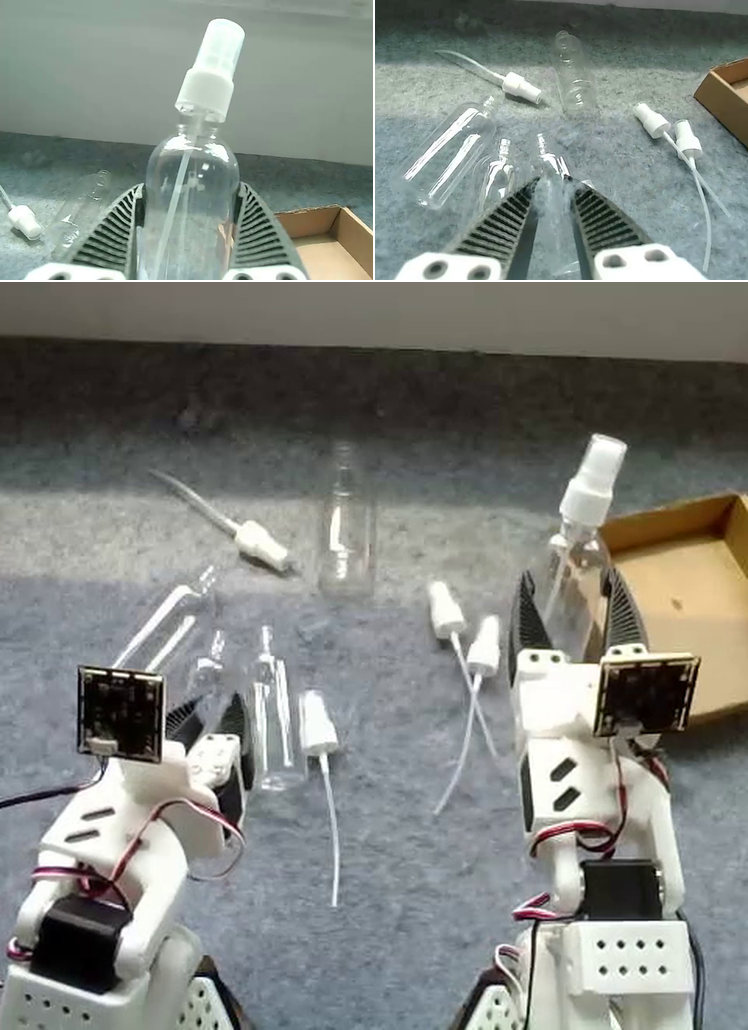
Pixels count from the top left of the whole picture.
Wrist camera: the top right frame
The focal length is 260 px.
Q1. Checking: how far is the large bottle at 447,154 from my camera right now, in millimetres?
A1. Estimated at 240 mm.

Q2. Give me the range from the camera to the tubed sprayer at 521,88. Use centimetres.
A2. Estimated at 28.3 cm.

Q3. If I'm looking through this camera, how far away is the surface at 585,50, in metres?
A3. I'd say 0.371 m.

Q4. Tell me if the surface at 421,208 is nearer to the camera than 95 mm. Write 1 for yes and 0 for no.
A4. 0

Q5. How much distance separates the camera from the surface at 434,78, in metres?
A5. Maybe 0.297 m.

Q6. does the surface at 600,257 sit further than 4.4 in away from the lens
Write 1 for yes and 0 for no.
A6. 0

